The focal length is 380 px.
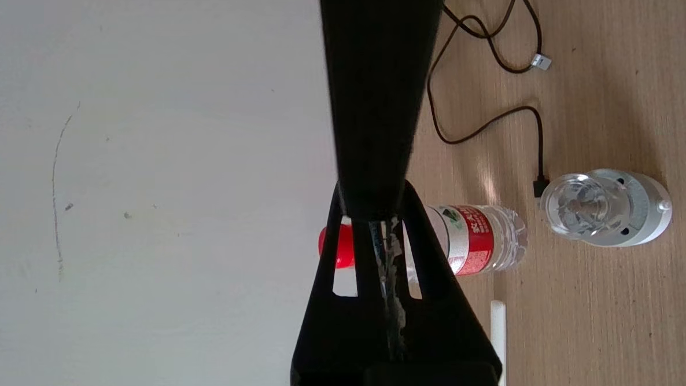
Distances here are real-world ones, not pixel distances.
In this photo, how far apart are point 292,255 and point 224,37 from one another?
0.269m

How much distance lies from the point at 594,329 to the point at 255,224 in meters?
0.348

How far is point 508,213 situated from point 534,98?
11.5 cm

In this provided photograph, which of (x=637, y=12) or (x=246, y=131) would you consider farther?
(x=246, y=131)

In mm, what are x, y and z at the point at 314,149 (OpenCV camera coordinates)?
(-36, -57, 488)

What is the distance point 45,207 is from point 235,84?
22.7 centimetres

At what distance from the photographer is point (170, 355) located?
0.386m

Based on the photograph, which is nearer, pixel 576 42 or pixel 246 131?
pixel 576 42

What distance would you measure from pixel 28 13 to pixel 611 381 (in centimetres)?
60.8

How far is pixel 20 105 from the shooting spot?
343 mm

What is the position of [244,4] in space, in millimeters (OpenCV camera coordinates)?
(-119, -226, 453)

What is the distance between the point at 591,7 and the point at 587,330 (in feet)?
0.907

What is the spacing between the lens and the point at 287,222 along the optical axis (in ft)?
1.511

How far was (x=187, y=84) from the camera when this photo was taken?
0.415 m

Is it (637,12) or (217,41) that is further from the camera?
(217,41)

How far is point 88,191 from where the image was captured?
36.3cm

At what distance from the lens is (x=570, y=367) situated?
1.075ft

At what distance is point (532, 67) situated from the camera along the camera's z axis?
36.8cm

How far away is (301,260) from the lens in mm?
466

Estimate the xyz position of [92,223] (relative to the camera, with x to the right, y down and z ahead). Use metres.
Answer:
(-0.245, 0.029, 0.363)

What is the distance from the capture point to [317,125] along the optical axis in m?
0.493
